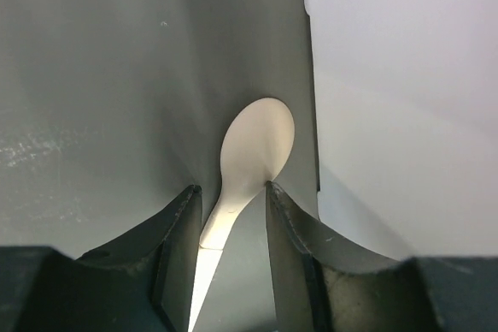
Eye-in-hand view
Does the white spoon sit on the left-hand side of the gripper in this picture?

nope

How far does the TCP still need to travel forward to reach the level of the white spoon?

10 millimetres

